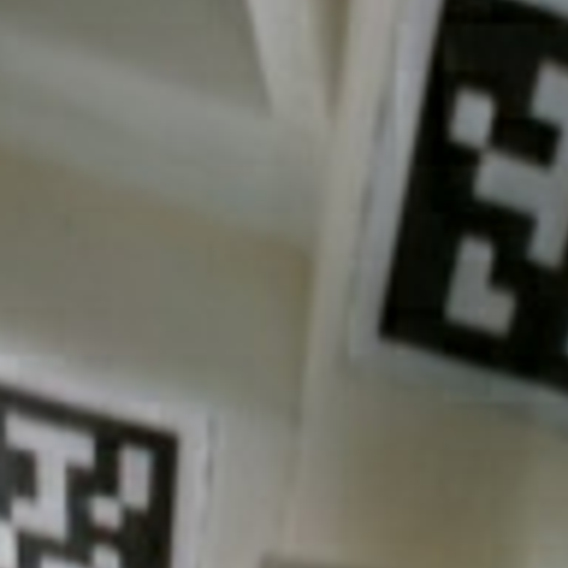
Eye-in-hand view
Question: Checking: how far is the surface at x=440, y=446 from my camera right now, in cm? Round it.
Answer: 8 cm.

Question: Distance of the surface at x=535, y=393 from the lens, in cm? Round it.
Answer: 7 cm.

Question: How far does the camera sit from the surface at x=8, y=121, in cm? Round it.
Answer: 8 cm.

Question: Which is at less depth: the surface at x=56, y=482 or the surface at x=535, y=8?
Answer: The surface at x=535, y=8.

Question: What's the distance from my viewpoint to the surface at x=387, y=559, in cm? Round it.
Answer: 9 cm.

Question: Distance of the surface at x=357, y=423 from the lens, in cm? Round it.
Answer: 8 cm.

